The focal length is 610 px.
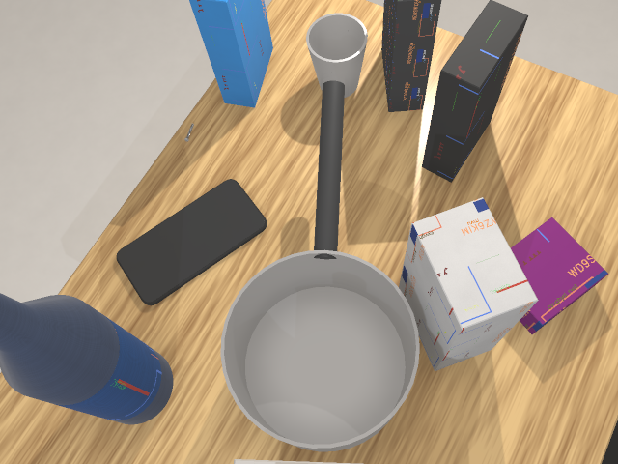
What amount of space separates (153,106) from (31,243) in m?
0.479

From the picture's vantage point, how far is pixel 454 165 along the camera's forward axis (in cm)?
64.2

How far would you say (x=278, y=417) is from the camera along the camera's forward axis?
588 millimetres

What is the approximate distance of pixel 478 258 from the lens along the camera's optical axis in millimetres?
459

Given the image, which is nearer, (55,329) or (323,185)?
(55,329)

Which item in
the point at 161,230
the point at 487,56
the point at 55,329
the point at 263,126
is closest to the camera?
the point at 55,329

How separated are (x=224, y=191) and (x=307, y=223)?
0.330 feet

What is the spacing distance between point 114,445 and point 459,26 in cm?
148.2

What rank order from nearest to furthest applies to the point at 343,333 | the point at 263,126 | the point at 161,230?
the point at 343,333 → the point at 161,230 → the point at 263,126

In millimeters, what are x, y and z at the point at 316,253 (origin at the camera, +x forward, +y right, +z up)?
(553, 7, -20)

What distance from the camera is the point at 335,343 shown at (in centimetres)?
61.1

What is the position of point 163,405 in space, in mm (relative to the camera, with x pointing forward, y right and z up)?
(599, -143, -170)

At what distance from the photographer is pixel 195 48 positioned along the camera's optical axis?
173.7 cm

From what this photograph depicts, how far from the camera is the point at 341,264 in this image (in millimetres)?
571

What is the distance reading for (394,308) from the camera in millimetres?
575

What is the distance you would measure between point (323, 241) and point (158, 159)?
265 mm

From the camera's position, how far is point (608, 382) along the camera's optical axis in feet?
1.907

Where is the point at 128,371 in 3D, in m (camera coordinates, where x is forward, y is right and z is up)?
(0.495, -0.146, -0.113)

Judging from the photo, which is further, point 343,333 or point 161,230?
point 161,230

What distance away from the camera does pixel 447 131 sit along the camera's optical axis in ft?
1.961

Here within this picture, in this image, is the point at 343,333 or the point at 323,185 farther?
the point at 343,333

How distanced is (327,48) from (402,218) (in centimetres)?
22.2

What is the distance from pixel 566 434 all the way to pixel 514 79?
39.9cm
